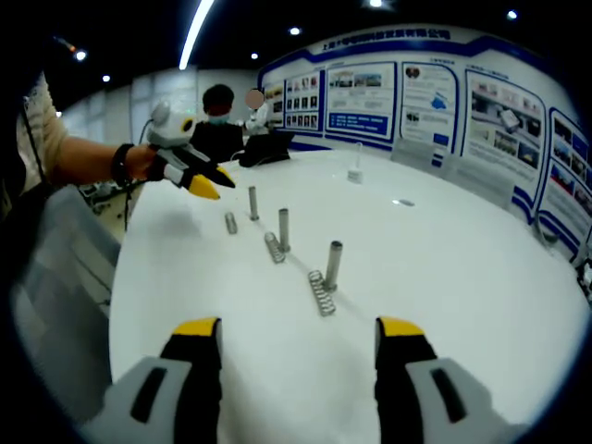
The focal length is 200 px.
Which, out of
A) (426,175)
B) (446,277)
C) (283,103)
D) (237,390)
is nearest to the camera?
(237,390)

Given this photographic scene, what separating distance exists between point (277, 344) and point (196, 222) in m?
0.264

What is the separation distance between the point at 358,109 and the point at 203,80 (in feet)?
11.738

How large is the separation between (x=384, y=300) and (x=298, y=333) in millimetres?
98

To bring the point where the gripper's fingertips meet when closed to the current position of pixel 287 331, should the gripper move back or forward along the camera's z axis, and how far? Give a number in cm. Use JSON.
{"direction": "forward", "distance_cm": 2.9}

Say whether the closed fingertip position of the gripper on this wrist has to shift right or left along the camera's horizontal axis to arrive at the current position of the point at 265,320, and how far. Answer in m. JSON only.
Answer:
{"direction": "left", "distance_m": 0.036}

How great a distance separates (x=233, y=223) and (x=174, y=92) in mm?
4680

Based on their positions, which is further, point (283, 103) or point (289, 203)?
point (283, 103)

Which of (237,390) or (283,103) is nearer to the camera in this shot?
(237,390)

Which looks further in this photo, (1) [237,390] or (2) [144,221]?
(2) [144,221]

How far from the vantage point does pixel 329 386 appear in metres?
0.110

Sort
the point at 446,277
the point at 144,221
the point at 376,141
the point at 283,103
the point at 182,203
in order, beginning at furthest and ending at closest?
1. the point at 283,103
2. the point at 376,141
3. the point at 182,203
4. the point at 144,221
5. the point at 446,277

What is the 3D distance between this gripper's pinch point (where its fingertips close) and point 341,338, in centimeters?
5.3

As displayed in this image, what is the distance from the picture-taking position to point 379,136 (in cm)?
204.7

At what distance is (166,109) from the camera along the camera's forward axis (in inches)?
7.84

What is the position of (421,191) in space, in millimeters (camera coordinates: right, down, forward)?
(392, -121, 529)

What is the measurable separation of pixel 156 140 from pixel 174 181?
8.2 cm

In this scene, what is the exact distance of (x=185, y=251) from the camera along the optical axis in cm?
24.4

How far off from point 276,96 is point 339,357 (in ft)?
14.449

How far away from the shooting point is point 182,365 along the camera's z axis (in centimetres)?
5.4

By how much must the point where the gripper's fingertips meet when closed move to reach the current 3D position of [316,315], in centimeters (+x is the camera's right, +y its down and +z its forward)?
(1.3, 2.1, 4.5)

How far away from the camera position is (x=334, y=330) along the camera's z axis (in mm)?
156

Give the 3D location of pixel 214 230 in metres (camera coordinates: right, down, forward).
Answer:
(-0.138, 0.004, 0.295)

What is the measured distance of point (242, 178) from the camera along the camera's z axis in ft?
1.793

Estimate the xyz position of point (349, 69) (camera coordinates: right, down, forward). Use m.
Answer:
(0.678, -2.158, 1.928)

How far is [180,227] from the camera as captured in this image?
302mm

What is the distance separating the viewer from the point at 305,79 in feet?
8.570
